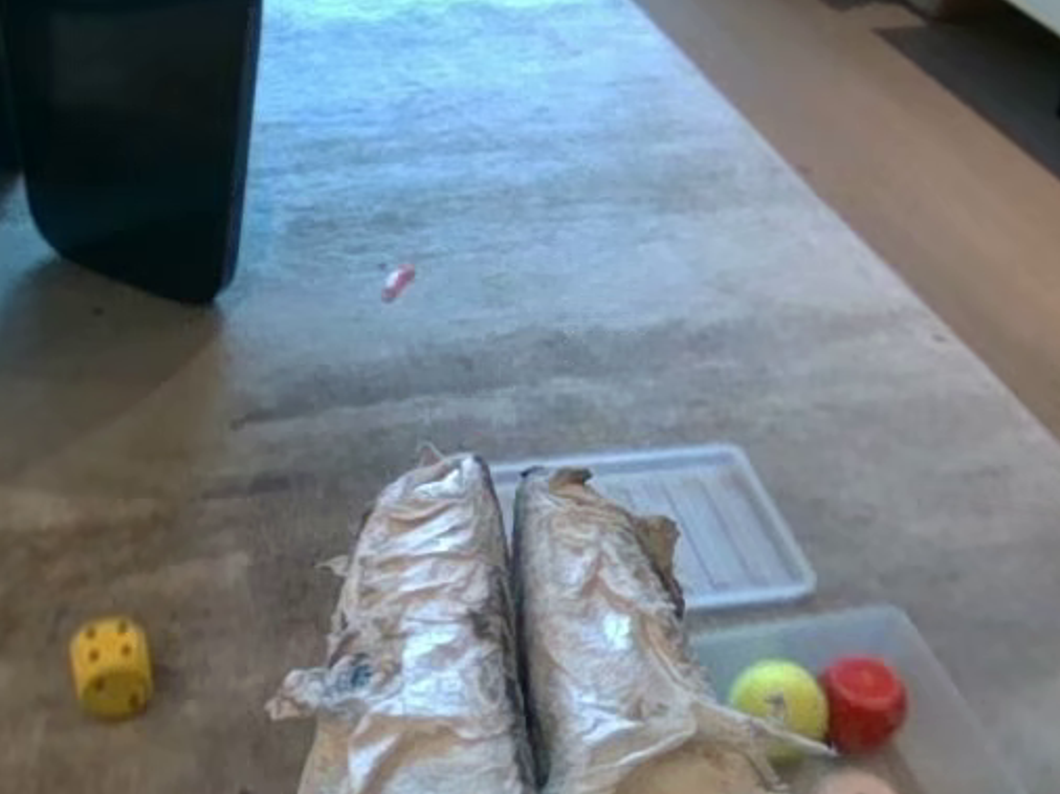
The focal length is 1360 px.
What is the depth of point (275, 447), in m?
1.171
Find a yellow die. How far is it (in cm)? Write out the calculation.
Position in the image: (116, 673)
Edge pixels: (111, 616), (111, 719)
Span in pixels = 719 - 616 = 103 px
Real span ≈ 7.1 cm
Depth = focal length * real span / span in pixels = 1360 * 7.1 / 103 = 93.7 cm
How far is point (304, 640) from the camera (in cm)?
100.8
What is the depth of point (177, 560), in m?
1.066
